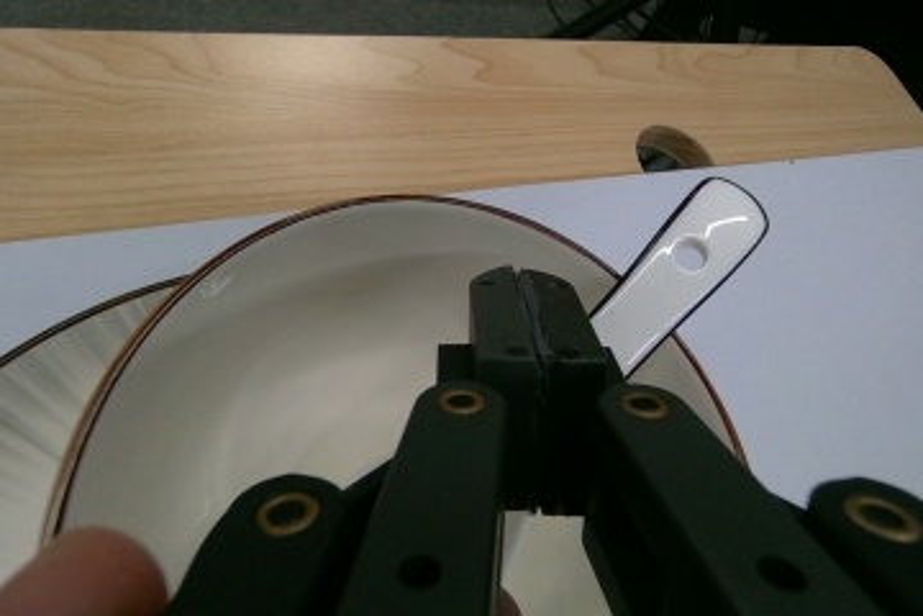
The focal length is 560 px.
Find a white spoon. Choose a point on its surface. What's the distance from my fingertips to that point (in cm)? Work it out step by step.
Where the fingertips would meet: pixel (511, 318), depth ≈ 11.2 cm
White spoon: pixel (673, 288), depth ≈ 9.8 cm
Ahead = object depth − fingertip depth = 9.8 − 11.2 = -1.4 cm
Right of the fingertips ≈ 2.8 cm
Down from the fingertips ≈ -0.5 cm
Straight-line distance = √(ahead² + right² + down²) = √((-1.4)² + 2.8² + (-0.5)²) = 3.2 cm
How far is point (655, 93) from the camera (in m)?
0.306
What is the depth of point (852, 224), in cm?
27.7
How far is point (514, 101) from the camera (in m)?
0.269
